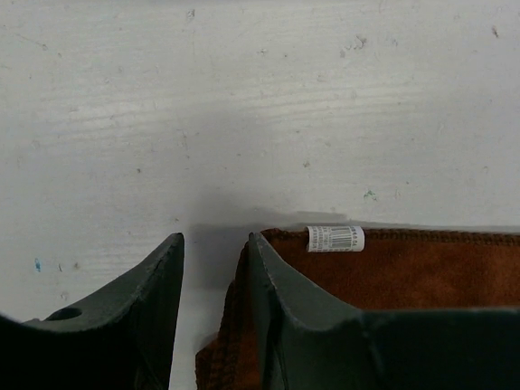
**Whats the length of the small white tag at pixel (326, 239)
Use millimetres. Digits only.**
25

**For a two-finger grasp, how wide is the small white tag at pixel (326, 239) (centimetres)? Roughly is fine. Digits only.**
1

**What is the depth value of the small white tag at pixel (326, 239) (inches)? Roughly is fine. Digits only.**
6

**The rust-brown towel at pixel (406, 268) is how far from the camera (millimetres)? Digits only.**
156

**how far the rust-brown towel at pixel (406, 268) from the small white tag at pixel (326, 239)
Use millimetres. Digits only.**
38

